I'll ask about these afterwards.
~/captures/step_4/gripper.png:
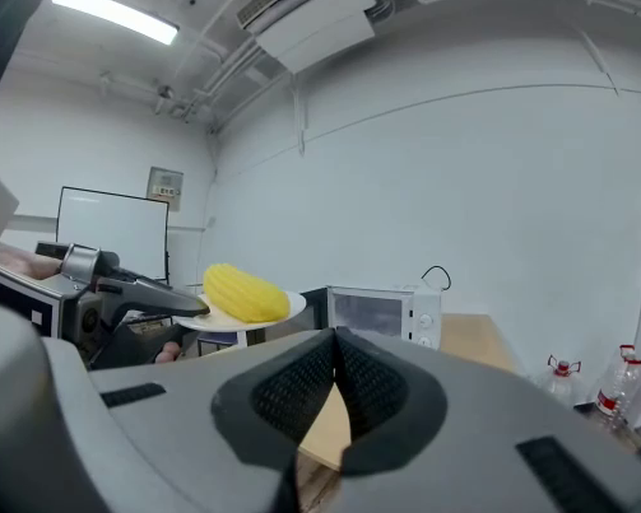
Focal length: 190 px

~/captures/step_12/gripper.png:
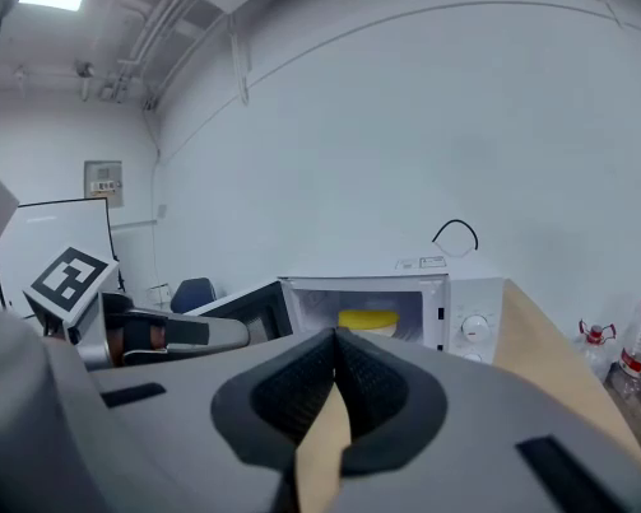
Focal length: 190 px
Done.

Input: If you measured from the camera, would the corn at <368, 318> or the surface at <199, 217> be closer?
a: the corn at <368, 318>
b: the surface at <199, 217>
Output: a
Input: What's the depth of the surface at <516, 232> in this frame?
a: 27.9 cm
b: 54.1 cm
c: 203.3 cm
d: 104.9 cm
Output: b
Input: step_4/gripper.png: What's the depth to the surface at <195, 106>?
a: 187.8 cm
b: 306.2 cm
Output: a
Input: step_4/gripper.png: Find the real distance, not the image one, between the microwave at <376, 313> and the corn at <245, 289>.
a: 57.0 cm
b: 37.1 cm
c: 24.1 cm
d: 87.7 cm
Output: a
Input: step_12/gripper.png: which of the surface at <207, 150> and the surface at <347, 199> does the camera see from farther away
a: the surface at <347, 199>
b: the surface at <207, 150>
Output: b
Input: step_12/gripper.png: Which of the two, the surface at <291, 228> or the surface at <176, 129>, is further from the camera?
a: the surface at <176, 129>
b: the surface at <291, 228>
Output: a
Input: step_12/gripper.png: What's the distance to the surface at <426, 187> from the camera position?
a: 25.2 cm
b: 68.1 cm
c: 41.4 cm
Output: b
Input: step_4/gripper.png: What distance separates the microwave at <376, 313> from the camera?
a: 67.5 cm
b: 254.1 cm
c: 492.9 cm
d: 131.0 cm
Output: a
